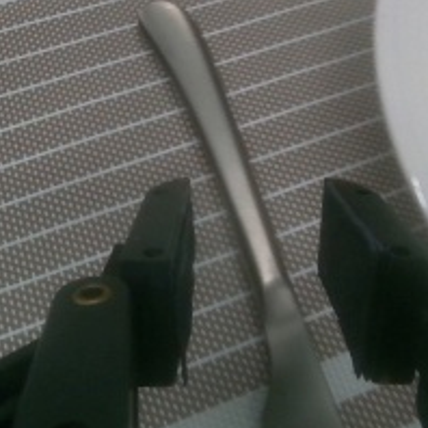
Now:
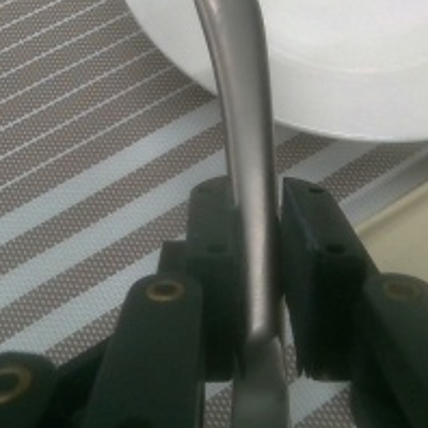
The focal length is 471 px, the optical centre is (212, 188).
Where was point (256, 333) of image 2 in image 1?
moved
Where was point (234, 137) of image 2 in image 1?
moved
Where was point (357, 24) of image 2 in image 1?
out of view
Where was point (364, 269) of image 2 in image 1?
on the gripper
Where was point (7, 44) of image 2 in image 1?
[164, 145]
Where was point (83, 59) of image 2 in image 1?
[272, 193]
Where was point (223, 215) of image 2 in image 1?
on the gripper
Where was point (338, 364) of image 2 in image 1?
on the gripper
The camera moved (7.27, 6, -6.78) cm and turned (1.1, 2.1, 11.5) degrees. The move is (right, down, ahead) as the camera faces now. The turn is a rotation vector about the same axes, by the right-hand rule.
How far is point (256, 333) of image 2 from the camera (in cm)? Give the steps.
In image 1: it moved, so can't triangulate
Depth by eye: about 9.1 cm
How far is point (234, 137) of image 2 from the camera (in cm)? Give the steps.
In image 1: it moved, so can't triangulate
Depth by eye: about 9.7 cm
